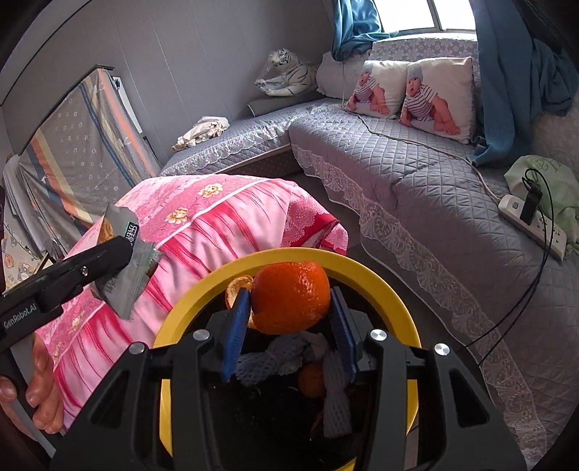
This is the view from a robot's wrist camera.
**Point 117,121 — depth?**
1275 millimeters

**Depth-wise, which is further back, the orange peel seen at 291,296 or point 353,104?**
point 353,104

**distance camera point 443,113**
615 millimeters

